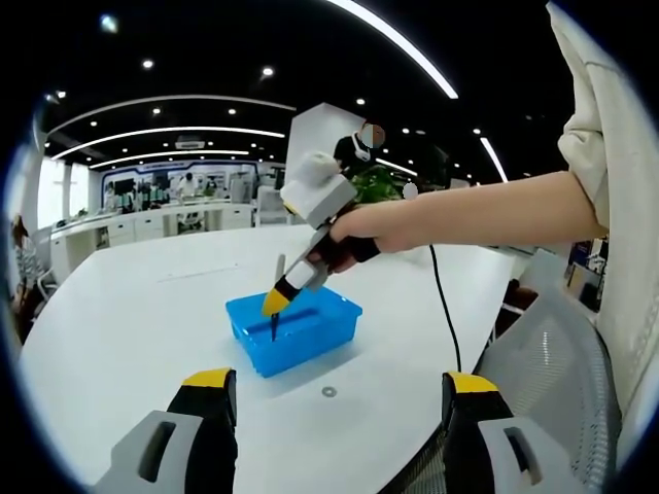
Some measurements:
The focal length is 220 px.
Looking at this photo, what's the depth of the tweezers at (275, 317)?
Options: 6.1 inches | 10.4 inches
10.4 inches
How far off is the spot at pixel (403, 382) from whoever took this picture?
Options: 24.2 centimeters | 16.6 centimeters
24.2 centimeters
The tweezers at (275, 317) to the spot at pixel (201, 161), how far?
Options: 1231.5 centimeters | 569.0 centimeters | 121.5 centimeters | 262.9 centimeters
569.0 centimeters
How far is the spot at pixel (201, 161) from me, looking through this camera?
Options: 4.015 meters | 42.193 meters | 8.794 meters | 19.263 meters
4.015 meters
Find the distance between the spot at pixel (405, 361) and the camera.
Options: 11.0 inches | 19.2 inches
11.0 inches
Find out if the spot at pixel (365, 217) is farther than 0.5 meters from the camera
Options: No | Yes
No
